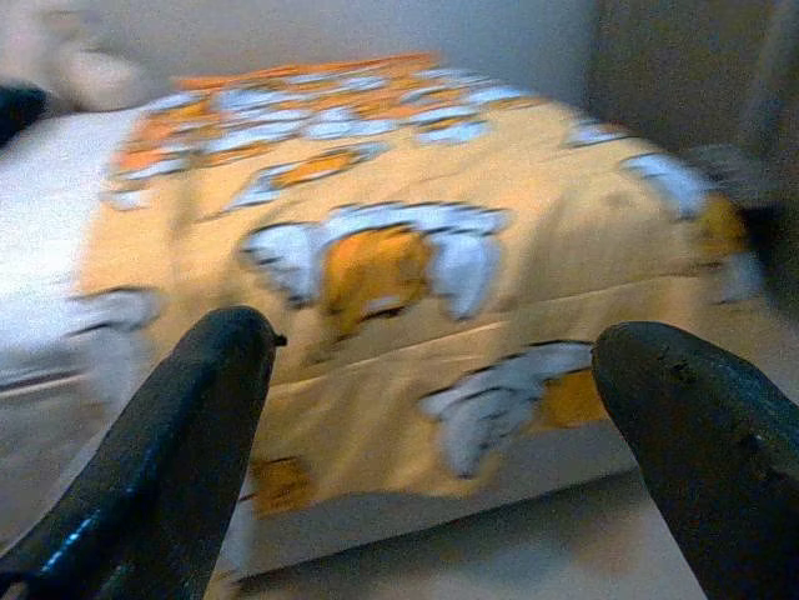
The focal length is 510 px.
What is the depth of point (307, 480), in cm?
68.7
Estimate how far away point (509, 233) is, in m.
0.63
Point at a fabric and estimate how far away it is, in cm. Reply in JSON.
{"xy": [440, 231], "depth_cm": 62.4}
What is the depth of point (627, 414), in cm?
9.2
